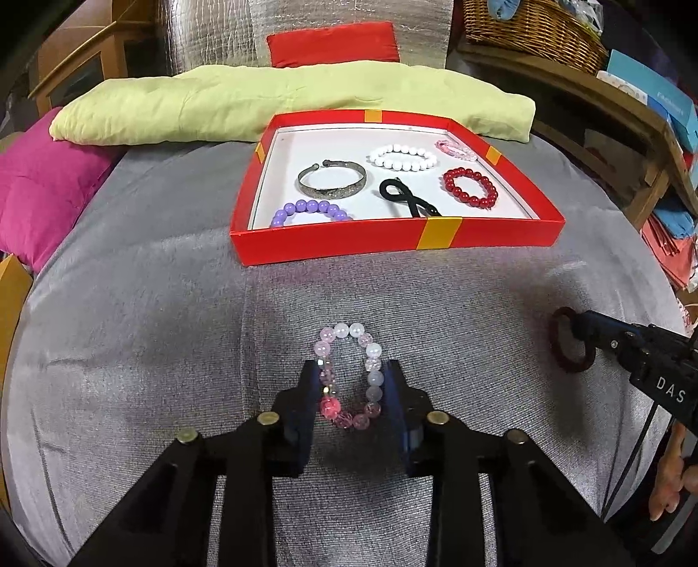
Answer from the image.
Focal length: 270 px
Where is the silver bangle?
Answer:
The silver bangle is in the red-edged tray.
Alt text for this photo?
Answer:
A gripper reaches around a beaded bracelet on grey fabric, with a red-edged tray of jewellery behind it.
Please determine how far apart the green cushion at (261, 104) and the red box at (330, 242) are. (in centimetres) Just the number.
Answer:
27.6
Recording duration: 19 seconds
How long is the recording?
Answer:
The recording is 19 seconds long.
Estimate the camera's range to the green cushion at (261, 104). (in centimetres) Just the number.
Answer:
27.8
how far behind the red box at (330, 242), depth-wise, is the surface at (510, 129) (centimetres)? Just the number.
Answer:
20.0
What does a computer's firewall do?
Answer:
It filters network traffic to block unwanted connections.
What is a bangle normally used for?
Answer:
Wearing on the wrist
